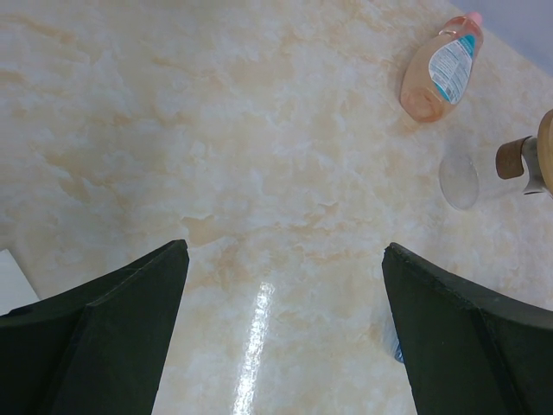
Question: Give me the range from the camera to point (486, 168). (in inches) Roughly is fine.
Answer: The depth is 21 inches.

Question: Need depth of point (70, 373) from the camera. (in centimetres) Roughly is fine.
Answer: The camera is 7 centimetres from point (70, 373).

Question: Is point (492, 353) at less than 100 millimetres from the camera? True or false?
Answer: true

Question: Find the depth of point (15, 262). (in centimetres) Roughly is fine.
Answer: That's 26 centimetres.

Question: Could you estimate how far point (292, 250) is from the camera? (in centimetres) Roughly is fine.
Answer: Somewhere near 36 centimetres.

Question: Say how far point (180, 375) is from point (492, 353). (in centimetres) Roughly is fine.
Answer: I'd say 29 centimetres.

